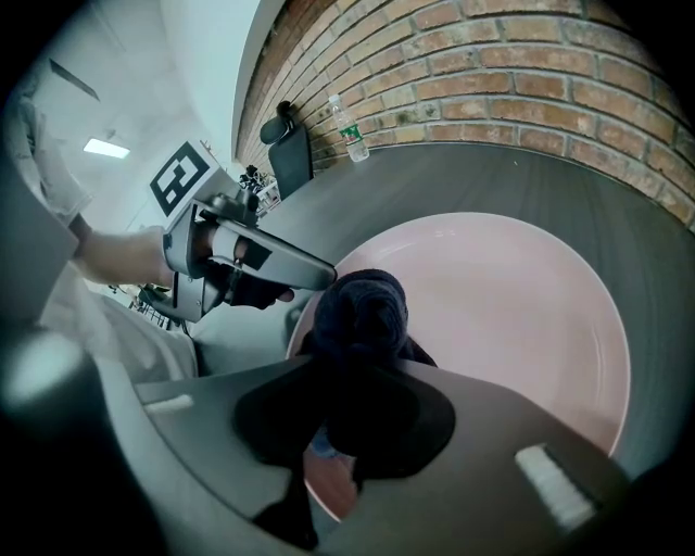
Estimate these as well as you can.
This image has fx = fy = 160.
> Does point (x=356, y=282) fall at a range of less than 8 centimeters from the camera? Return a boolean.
False
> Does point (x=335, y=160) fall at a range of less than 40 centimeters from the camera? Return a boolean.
False
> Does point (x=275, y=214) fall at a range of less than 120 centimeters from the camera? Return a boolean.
True
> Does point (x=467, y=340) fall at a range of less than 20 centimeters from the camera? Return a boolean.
True
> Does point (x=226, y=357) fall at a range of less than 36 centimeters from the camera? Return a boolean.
True
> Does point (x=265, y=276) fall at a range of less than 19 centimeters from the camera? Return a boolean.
True
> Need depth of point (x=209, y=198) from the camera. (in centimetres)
9.5
